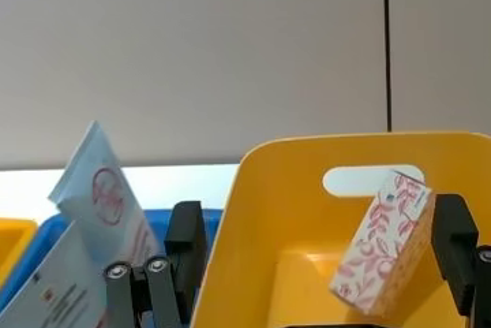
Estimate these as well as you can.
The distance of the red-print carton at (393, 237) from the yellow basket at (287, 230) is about 118 millimetres.
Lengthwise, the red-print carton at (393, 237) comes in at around 98 millimetres.
